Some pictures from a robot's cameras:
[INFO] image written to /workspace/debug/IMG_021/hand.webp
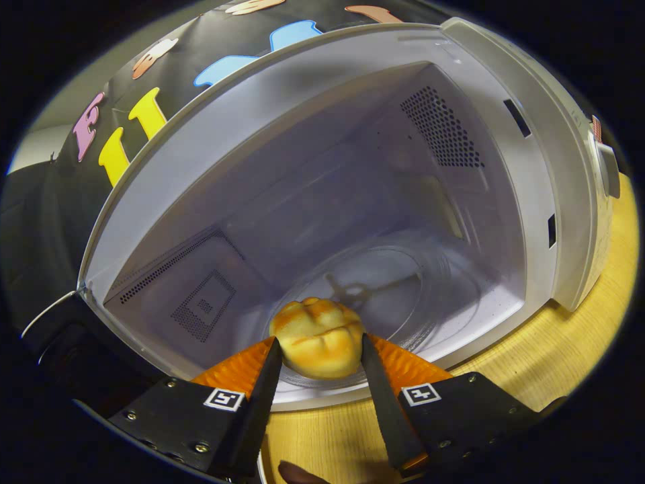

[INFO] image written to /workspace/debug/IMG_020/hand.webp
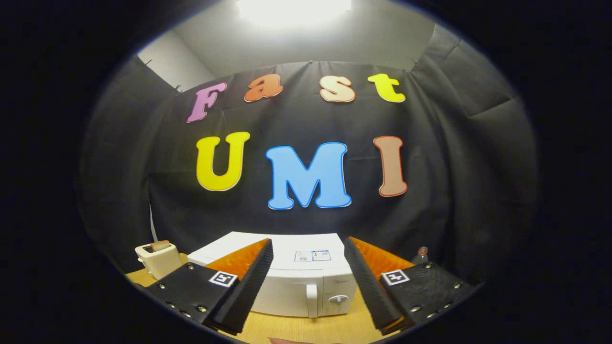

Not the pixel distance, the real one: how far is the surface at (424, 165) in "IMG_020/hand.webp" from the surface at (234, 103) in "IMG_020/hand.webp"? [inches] 39.8 in
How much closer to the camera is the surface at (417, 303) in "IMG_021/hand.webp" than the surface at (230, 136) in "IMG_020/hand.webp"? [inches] 17.8 in
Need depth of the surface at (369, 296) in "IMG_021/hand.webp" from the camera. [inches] 8.6 in
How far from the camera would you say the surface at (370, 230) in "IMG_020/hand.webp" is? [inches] 22.6 in
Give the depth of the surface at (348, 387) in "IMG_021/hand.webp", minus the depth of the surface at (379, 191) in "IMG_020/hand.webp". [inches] -17.6 in
